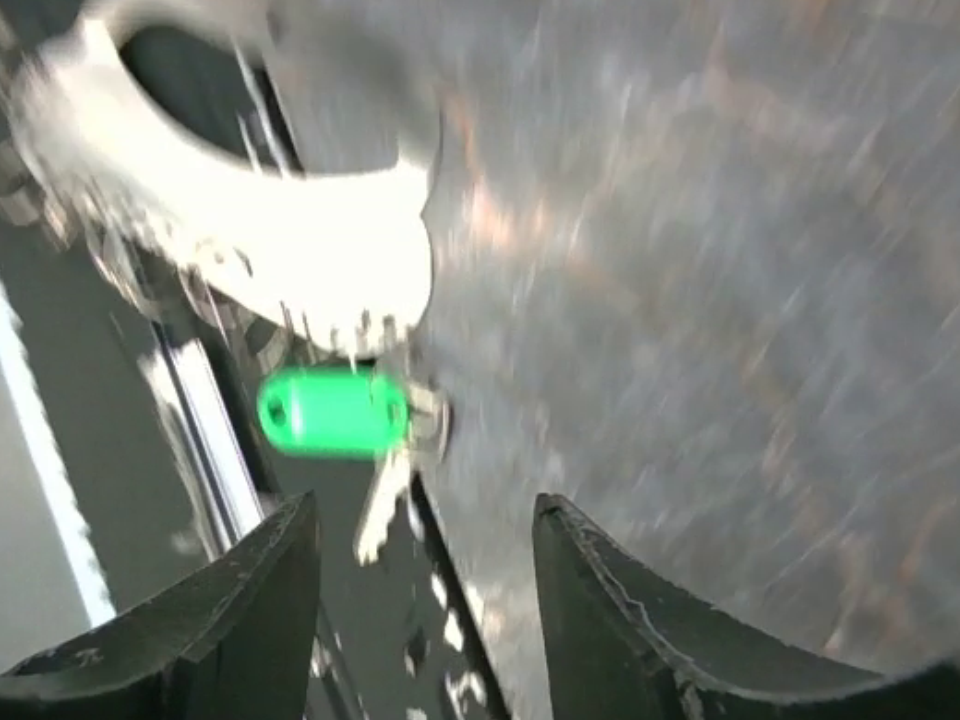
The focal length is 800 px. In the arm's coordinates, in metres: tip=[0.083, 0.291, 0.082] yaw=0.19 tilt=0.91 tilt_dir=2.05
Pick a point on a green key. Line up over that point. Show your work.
Green key: pixel (333, 408)
Spot straight below the gripper: (519, 475)
Gap right in the image ≈ -0.053 m
Gap up in the image ≈ 0.018 m
Image right, in the arm's axes = (cos(yaw), sin(yaw)) = (cos(0.19), sin(0.19)) = (0.982, 0.189)
Image up, in the arm's axes = (-sin(yaw), cos(yaw)) = (-0.189, 0.982)
Move = gap right × image right + gap up × image up = -0.053 × (0.982, 0.189) + 0.018 × (-0.189, 0.982) = (-0.055, 0.008) m
New position = tip + move = (0.083, 0.291) + (-0.055, 0.008) = (0.028, 0.299) m
Distance to move = √((-0.055)² + 0.008²) = 0.056 m
Lined up already (within 0.02 m)? 0.056 ≥ 0.02, so no
